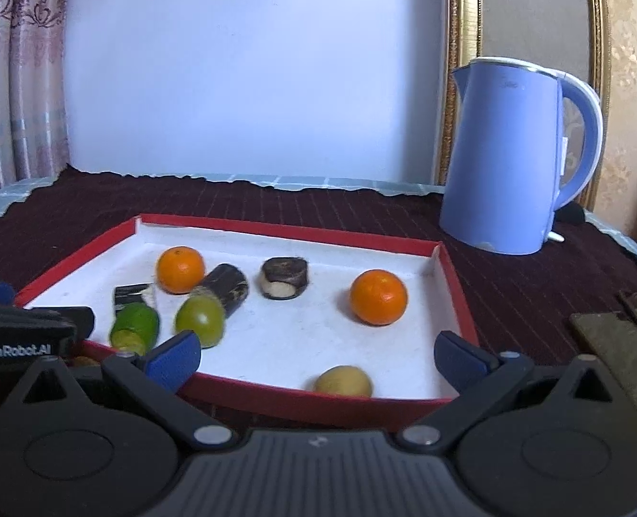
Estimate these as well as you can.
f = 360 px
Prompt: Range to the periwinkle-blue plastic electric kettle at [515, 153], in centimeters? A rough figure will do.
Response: Approximately 35 cm.

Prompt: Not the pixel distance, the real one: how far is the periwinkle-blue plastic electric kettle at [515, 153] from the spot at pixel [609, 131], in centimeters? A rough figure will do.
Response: Approximately 56 cm.

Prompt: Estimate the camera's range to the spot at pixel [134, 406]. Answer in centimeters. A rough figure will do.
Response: Approximately 7 cm.

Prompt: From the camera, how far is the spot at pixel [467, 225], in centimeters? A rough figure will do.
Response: Approximately 41 cm.

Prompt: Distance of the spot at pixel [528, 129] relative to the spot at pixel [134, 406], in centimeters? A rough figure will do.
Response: Approximately 43 cm.

